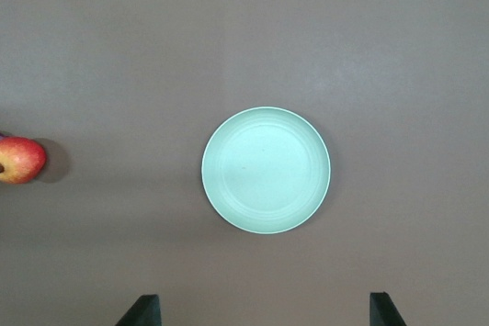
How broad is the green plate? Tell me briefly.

Best guess: 22.8 cm.

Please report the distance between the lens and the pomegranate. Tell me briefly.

Looks like 57.5 cm.

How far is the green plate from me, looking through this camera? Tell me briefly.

Estimated at 64.1 cm.

